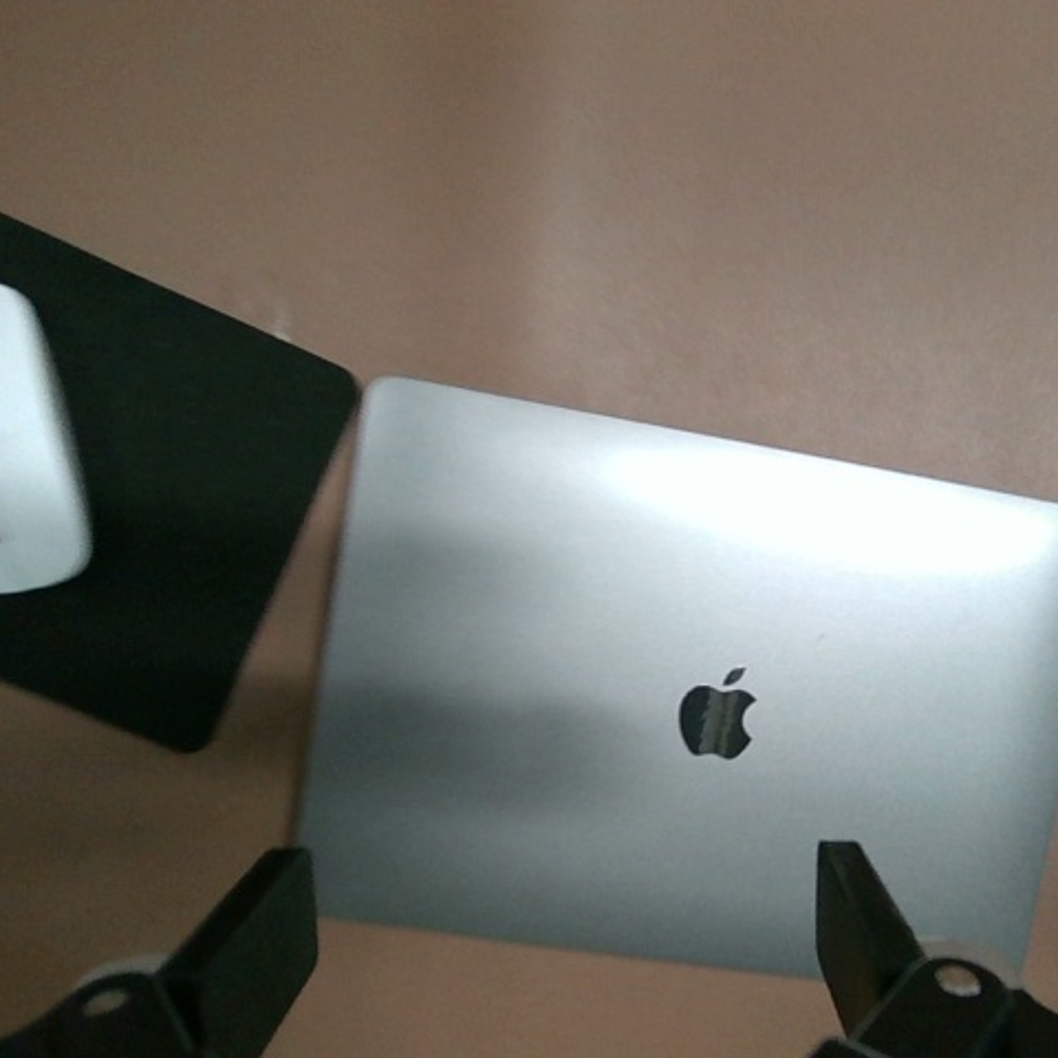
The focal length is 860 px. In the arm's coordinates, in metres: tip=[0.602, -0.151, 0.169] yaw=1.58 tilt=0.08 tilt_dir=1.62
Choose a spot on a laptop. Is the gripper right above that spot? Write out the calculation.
Laptop: at (640, 662)
Where the gripper would land: (561, 661)
Offset right in the picture ≈ 0.031 m
Offset up in the picture ≈ -0.001 m
Picture right, in the arm's axes = (cos(yaw), sin(yaw)) = (cos(1.58), sin(1.58)) = (-0.009, 1.000)
Picture up, in the arm's axes = (-sin(yaw), cos(yaw)) = (-1.000, -0.009)
Move = offset right * picture right + offset up * picture up = 0.031 * (-0.009, 1.000) + (-0.001) * (-1.000, -0.009) = (0.001, 0.031) m
Target = tip + move = (0.602, -0.151) + (0.001, 0.031) = (0.603, -0.120) m
Length of the move = sqrt(0.001^2 + 0.031^2) = 0.031 m
Lined up (within 0.02 m)? 0.031 >= 0.02, so no
